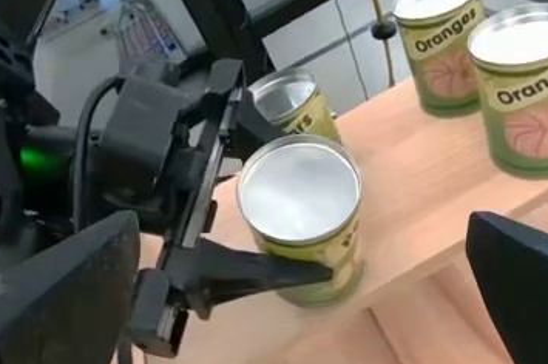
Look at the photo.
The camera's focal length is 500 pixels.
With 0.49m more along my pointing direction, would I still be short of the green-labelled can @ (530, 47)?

No

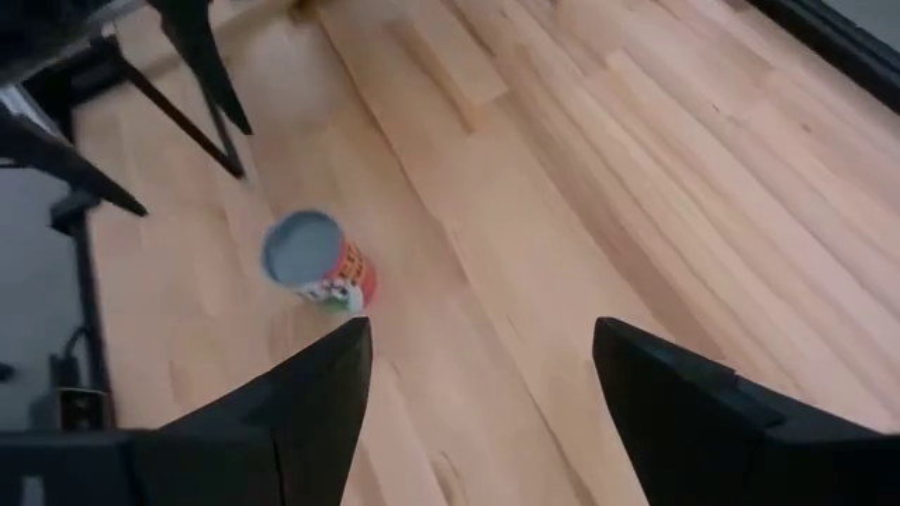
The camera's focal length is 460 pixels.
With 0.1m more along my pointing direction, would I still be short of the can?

Yes

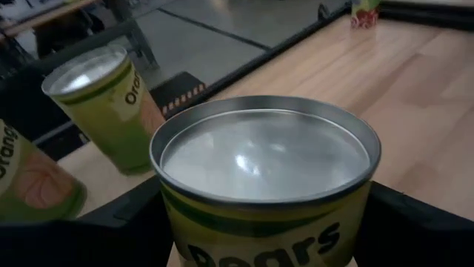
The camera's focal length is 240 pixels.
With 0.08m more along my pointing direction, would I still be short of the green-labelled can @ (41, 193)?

No

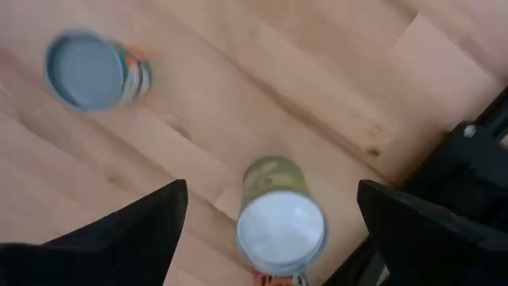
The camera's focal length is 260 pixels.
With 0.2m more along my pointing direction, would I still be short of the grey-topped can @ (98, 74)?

No

